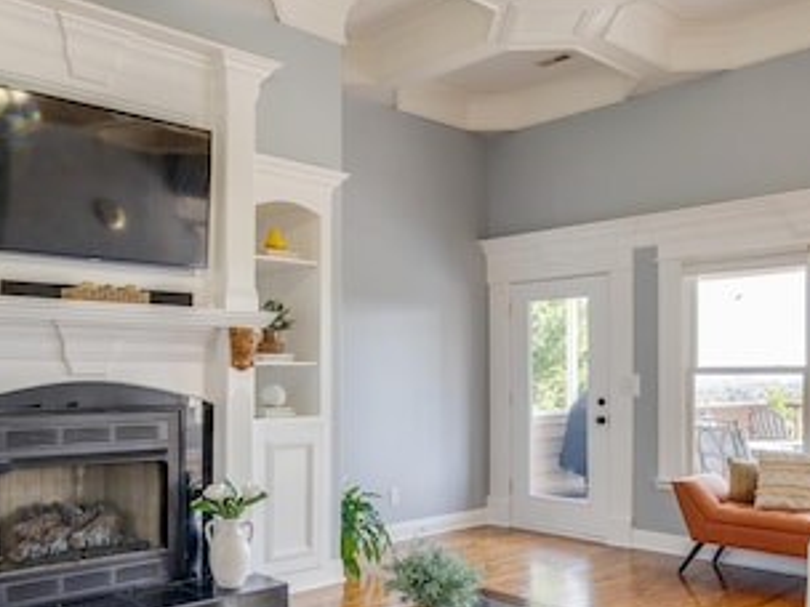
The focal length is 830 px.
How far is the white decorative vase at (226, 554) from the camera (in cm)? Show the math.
Endpoints: (229, 519), (229, 589)
True size ≈ 35.5 cm
Size in pixels = 589 - 519 = 70 px
Distance = focal length × true size / size in pixels = 830 × 35.5 / 70 = 420.9 cm
